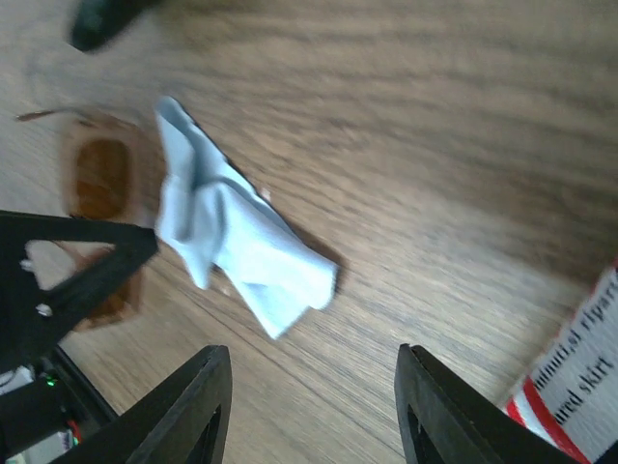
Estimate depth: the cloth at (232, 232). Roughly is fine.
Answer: Estimated at 18 centimetres.
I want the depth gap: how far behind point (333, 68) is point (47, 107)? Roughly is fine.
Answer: by 17 centimetres
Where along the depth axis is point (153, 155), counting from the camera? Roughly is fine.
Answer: Estimated at 23 centimetres.
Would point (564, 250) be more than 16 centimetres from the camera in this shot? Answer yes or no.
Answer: No.
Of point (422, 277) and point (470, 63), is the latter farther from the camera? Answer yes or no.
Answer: No.
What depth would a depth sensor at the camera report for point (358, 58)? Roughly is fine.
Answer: The camera is 14 centimetres from point (358, 58).
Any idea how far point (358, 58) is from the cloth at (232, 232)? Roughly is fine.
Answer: 10 centimetres
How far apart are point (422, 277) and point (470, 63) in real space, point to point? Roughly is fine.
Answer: About 7 centimetres.
